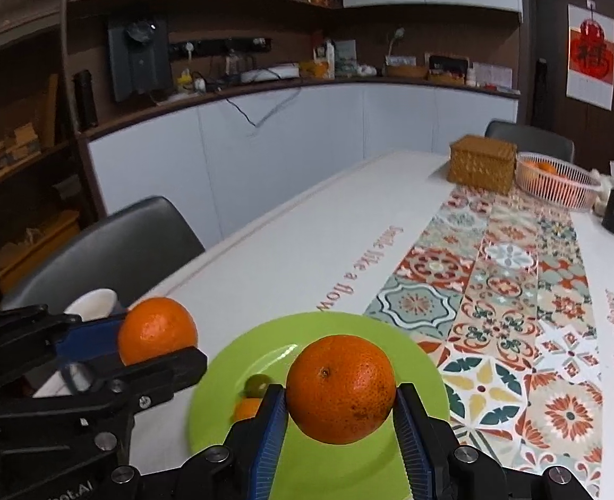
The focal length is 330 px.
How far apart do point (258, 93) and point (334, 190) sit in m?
0.71

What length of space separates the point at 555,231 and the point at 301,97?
1.20 m

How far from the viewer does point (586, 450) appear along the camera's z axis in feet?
0.55

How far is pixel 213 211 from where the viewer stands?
1.16m

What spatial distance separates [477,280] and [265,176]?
1.07 metres

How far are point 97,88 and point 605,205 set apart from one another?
1.71 m

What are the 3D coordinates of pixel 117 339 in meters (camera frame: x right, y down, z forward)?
(-0.099, 0.041, 0.145)

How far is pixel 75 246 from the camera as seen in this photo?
0.42m

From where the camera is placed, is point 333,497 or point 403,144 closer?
point 333,497

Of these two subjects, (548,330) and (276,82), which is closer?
(548,330)

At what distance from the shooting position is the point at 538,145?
0.96 metres

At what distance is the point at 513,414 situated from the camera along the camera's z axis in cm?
22.4

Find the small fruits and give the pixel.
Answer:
(253, 394)

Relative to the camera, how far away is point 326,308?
38.2 cm

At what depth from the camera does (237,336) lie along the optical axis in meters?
0.36

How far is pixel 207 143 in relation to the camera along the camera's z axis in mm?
1067

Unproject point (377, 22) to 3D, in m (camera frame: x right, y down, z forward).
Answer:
(0.413, -1.555, 1.784)

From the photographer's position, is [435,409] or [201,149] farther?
[201,149]
